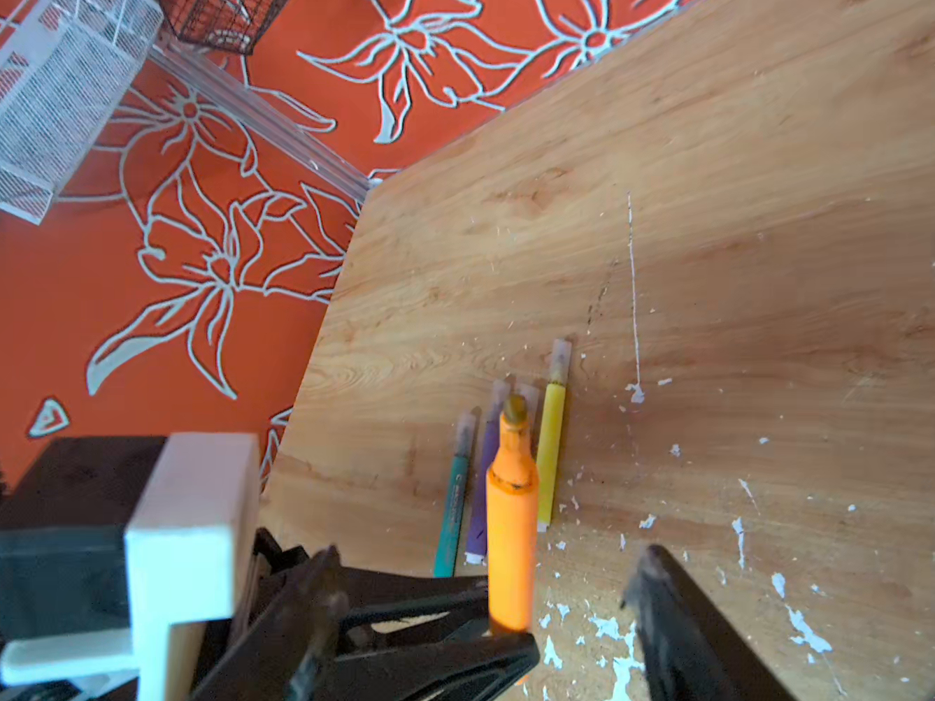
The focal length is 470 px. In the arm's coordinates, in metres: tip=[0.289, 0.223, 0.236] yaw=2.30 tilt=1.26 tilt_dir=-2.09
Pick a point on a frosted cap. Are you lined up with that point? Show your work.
Frosted cap: at (560, 358)
Spot straight below the gripper: (811, 633)
Gap right in the image ≈ -0.109 m
Gap up in the image ≈ 0.179 m
Image right, in the arm's axes = (cos(yaw), sin(yaw)) = (cos(2.30), sin(2.30)) = (-0.666, 0.746)
Image up, in the arm's axes = (-sin(yaw), cos(yaw)) = (-0.746, -0.666)
Move = gap right × image right + gap up × image up = -0.109 × (-0.666, 0.746) + 0.179 × (-0.746, -0.666) = (-0.061, -0.201) m
Target = tip + move = (0.289, 0.223) + (-0.061, -0.201) = (0.228, 0.022) m
Distance to move = √((-0.061)² + (-0.201)²) = 0.210 m
Lined up (within 0.02 m)? 0.210 ≥ 0.02, so no
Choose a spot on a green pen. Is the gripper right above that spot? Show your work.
Green pen: at (452, 514)
Spot straight below the gripper: (811, 633)
Gap right in the image ≈ -0.232 m
Gap up in the image ≈ 0.092 m
Image right, in the arm's axes = (cos(yaw), sin(yaw)) = (cos(2.30), sin(2.30)) = (-0.666, 0.746)
Image up, in the arm's axes = (-sin(yaw), cos(yaw)) = (-0.746, -0.666)
Move = gap right × image right + gap up × image up = -0.232 × (-0.666, 0.746) + 0.092 × (-0.746, -0.666) = (0.086, -0.234) m
Target = tip + move = (0.289, 0.223) + (0.086, -0.234) = (0.375, -0.011) m
Distance to move = √(0.086² + (-0.234)²) = 0.249 m
Lined up (within 0.02 m)? 0.249 ≥ 0.02, so no
